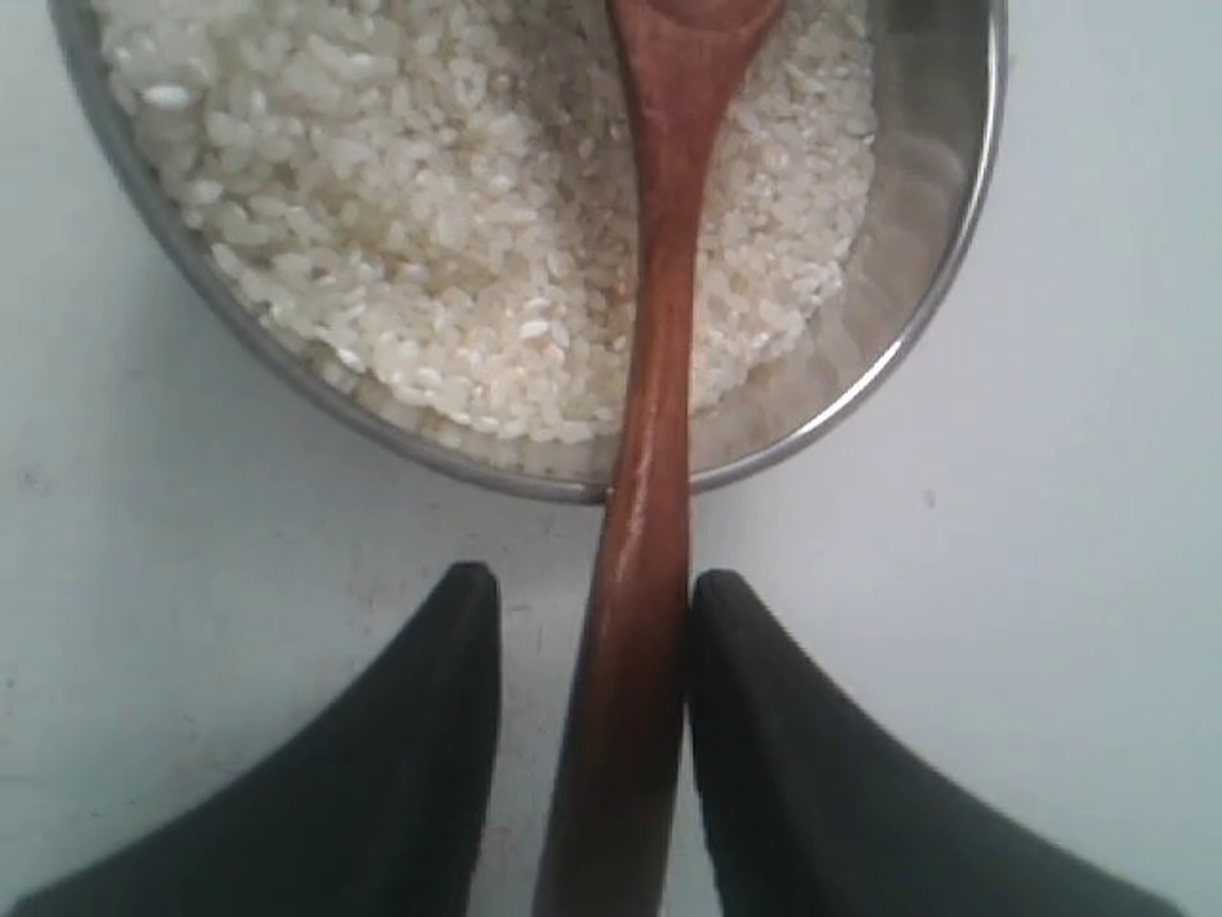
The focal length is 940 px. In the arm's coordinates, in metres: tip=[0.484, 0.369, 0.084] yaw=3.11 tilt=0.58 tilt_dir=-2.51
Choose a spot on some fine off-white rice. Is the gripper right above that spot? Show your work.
Fine off-white rice: pixel (472, 109)
Where the gripper would land: (604, 666)
Offset right in the picture: about -0.010 m
Offset up in the picture: about 0.076 m
Picture right, in the arm's axes = (cos(yaw), sin(yaw)) = (cos(3.11), sin(3.11)) = (-1.000, 0.032)
Picture up, in the arm's axes = (-sin(yaw), cos(yaw)) = (-0.032, -1.000)
Move = offset right * picture right + offset up * picture up = -0.010 * (-1.000, 0.032) + 0.076 * (-0.032, -1.000) = (0.008, -0.076) m
Goal = tip + move = (0.484, 0.369) + (0.008, -0.076) = (0.492, 0.293) m
Length of the move = sqrt(0.008^2 + (-0.076)^2) = 0.076 m
Lined up (within 0.02 m)? 0.076 >= 0.02, so no
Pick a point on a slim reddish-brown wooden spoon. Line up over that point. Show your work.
Slim reddish-brown wooden spoon: pixel (684, 48)
Where the gripper would land: (604, 666)
Offset right in the picture: about 0.006 m
Offset up in the picture: about 0.077 m
Picture right, in the arm's axes = (cos(yaw), sin(yaw)) = (cos(3.11), sin(3.11)) = (-1.000, 0.032)
Picture up, in the arm's axes = (-sin(yaw), cos(yaw)) = (-0.032, -1.000)
Move = offset right * picture right + offset up * picture up = 0.006 * (-1.000, 0.032) + 0.077 * (-0.032, -1.000) = (-0.008, -0.077) m
Goal = tip + move = (0.484, 0.369) + (-0.008, -0.077) = (0.476, 0.292) m
Length of the move = sqrt((-0.008)^2 + (-0.077)^2) = 0.077 m
Lined up before the move (within 0.02 m)? 0.077 >= 0.02, so no
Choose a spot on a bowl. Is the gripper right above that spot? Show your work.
Bowl: pixel (940, 48)
Where the gripper would land: (604, 666)
Offset right in the picture: about 0.066 m
Offset up in the picture: about 0.093 m
Picture right, in the arm's axes = (cos(yaw), sin(yaw)) = (cos(3.11), sin(3.11)) = (-1.000, 0.032)
Picture up, in the arm's axes = (-sin(yaw), cos(yaw)) = (-0.032, -1.000)
Move = offset right * picture right + offset up * picture up = 0.066 * (-1.000, 0.032) + 0.093 * (-0.032, -1.000) = (-0.069, -0.091) m
Goal = tip + move = (0.484, 0.369) + (-0.069, -0.091) = (0.415, 0.278) m
Length of the move = sqrt((-0.069)^2 + (-0.091)^2) = 0.114 m
Lined up (within 0.02 m)? 0.114 >= 0.02, so no
